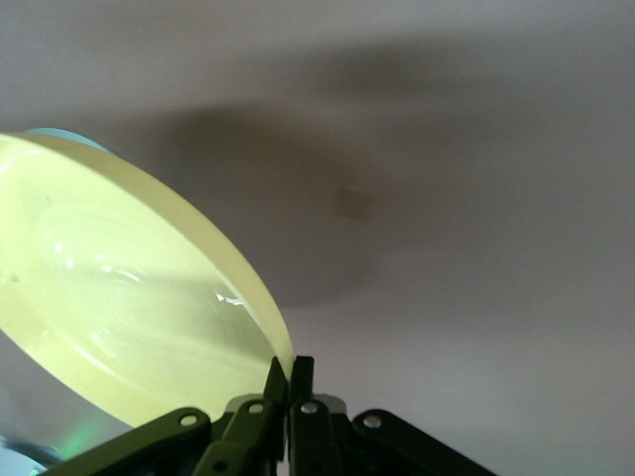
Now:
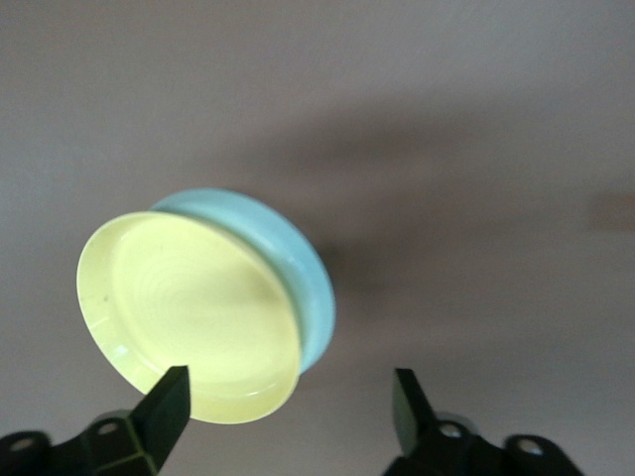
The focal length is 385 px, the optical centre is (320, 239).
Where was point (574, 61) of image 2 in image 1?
[338, 85]
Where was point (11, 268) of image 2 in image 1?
out of view
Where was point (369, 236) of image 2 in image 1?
[197, 191]
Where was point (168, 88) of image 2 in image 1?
[24, 32]
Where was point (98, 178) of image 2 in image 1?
out of view
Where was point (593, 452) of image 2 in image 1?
[354, 370]
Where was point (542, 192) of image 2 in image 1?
[318, 179]
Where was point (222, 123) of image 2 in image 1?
[76, 75]
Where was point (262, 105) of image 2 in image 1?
[109, 67]
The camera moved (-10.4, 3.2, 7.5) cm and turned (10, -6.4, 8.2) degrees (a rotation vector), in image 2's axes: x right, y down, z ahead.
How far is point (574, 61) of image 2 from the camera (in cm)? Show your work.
Same point in image 1: (338, 85)
Lens distortion: small
Without the rotation = (338, 85) rotated by (-10, 6.4, -8.2) degrees = (363, 154)
Shift in x = 363 - 574 = -211 px
Pixels from centre = 363 - 320 = 43 px
Depth = (focal length · move right - pixels from centre · move ahead) / shift = (385 · (-10.4) - 43 · 7.5) / (-211) = (-4004 - 322.5) / (-211) = -4326.5 / (-211) = 20.5 cm
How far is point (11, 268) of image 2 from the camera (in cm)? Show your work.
Same point in image 1: out of view, so can't triangulate
Estimated depth ≈ 38.7 cm
